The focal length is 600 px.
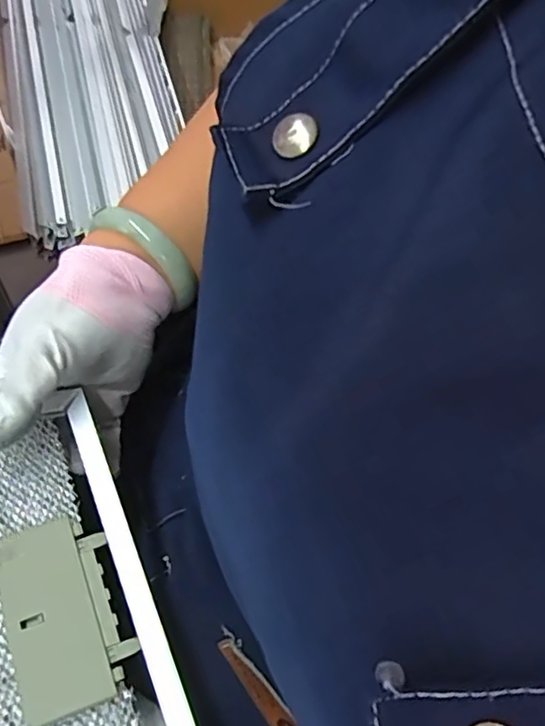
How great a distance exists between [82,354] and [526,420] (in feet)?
0.721

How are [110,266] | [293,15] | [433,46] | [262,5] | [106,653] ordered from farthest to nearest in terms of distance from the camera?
[262,5] → [110,266] → [106,653] → [293,15] → [433,46]

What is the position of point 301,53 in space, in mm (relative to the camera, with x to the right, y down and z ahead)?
(9, -101, 203)

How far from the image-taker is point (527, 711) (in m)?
0.122

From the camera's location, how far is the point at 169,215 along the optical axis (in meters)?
0.332

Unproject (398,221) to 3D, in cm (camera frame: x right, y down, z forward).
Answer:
(3.2, -3.6, 16.3)

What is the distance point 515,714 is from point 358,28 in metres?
0.176

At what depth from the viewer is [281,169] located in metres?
0.190

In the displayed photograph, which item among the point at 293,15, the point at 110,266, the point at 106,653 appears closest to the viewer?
the point at 293,15

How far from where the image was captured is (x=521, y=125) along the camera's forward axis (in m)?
0.148

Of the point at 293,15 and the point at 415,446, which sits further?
the point at 293,15

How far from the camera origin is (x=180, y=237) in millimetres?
334

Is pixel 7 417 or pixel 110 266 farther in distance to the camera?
pixel 110 266

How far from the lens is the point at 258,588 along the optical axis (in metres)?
0.195

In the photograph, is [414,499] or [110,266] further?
[110,266]

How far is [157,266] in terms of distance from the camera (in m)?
0.328

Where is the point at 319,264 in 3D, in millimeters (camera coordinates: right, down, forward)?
(13, -28, 175)

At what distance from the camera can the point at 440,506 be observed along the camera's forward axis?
14.6 centimetres

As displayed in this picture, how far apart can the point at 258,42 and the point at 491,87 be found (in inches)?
3.66

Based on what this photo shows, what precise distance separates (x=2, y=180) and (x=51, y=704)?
1313mm

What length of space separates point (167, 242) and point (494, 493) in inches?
9.36

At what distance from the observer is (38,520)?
0.290 m

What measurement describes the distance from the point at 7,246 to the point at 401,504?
49.90 inches
